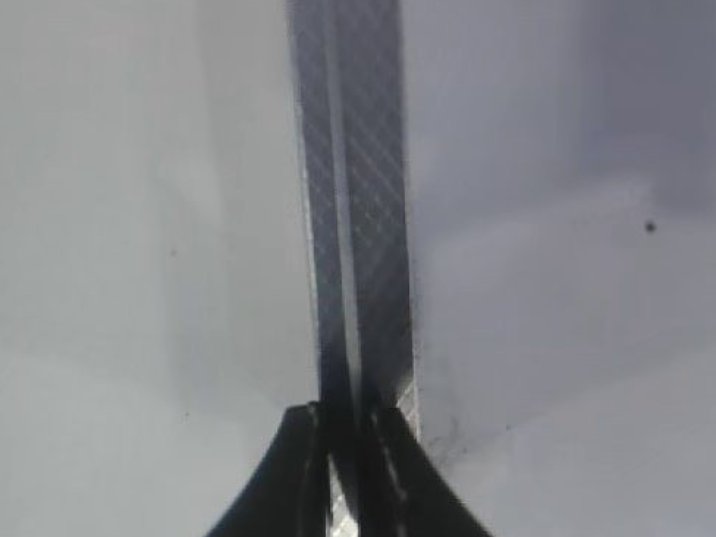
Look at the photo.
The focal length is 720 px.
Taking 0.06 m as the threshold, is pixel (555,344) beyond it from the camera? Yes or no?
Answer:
yes
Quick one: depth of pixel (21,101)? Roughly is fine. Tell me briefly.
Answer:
Depth: 0.13 m.
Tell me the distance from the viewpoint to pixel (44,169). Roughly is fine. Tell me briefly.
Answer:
Roughly 0.14 m.
